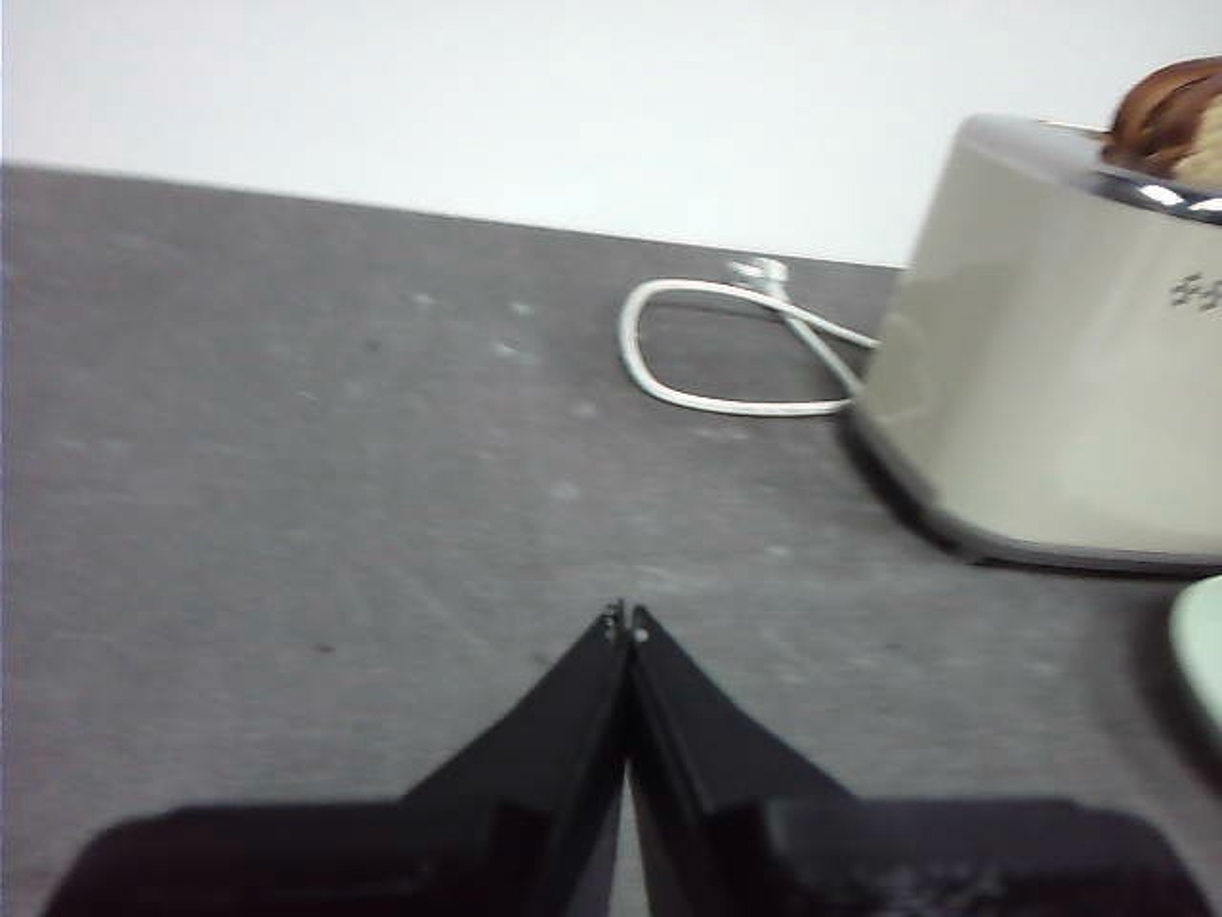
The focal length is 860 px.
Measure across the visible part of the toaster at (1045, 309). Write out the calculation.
Physical size ~ 20.3 cm
Edges: (1029, 563), (1058, 125)
Size in the image = sqrt((1058 - 1029)**2 + (563 - 125)**2) = 439 px
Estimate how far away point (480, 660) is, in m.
0.303
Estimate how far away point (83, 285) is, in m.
0.493
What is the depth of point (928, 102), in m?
0.775
